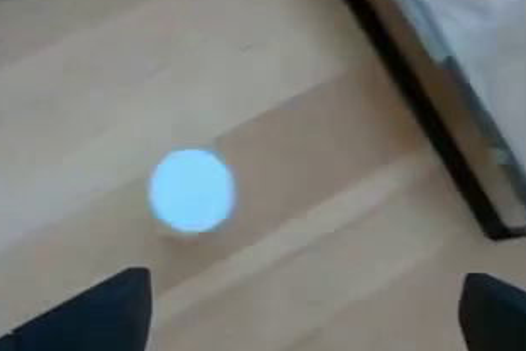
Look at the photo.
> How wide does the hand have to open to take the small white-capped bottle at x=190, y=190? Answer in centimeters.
2.7
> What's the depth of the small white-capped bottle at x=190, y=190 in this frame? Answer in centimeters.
17.2
